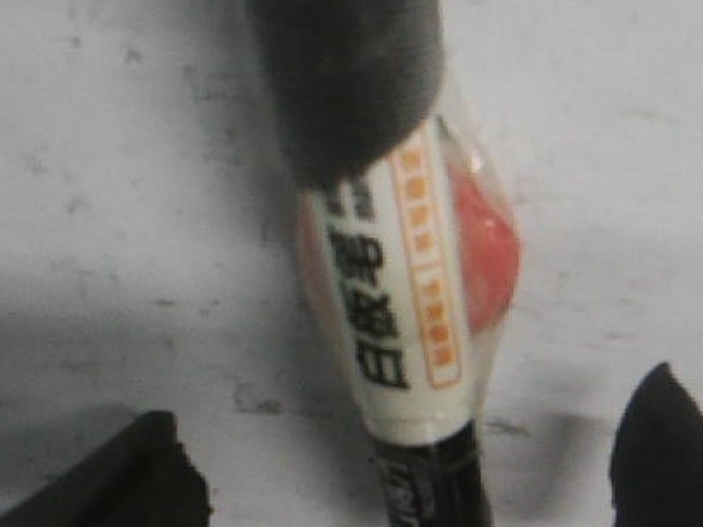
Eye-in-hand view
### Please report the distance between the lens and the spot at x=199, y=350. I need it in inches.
5.3 in

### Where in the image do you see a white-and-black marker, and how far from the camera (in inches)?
x=417, y=390, 3.9 in

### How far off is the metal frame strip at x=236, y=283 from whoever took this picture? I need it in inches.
No metal frame strip in view, so I can't say.

